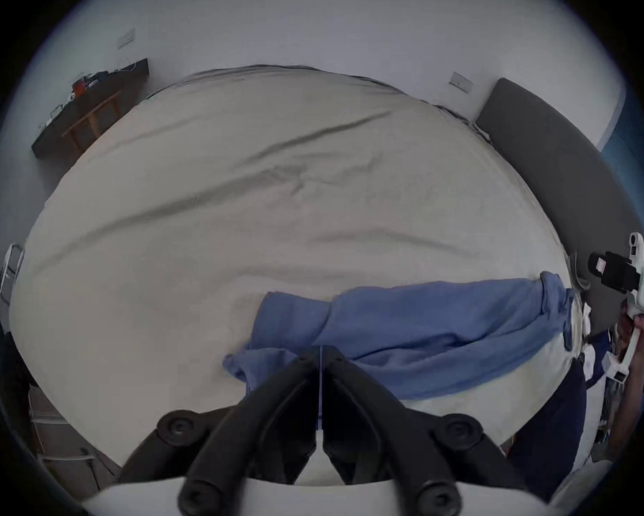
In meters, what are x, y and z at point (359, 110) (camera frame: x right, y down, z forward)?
(0.105, -0.417, 0.459)

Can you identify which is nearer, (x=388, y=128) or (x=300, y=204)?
(x=300, y=204)

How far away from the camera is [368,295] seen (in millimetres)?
180

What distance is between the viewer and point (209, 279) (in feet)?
0.556

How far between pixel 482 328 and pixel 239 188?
0.355m

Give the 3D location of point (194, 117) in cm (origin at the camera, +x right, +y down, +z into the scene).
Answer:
(-30.7, -34.0, 33.6)

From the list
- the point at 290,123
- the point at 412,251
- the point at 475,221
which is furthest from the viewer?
the point at 290,123

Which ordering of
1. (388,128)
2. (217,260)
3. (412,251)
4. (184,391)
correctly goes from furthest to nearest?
(388,128)
(412,251)
(217,260)
(184,391)

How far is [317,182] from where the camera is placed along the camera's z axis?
25.9cm

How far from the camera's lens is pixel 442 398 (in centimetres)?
15.1

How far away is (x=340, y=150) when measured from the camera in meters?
0.315

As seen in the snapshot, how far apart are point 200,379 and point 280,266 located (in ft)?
0.422

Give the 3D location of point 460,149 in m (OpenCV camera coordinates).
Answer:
(0.472, -0.374, 0.506)

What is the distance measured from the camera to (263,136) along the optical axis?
1.004ft

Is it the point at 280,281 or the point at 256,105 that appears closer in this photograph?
the point at 280,281

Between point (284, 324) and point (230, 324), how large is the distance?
48mm

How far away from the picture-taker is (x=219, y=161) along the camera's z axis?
25.4 centimetres

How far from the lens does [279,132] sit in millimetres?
319

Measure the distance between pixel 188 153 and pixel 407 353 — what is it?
418mm

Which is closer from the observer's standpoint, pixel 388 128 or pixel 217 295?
pixel 217 295

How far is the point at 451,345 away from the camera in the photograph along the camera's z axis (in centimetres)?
17.8

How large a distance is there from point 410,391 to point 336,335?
0.303ft

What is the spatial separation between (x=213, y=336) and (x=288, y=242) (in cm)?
11.7
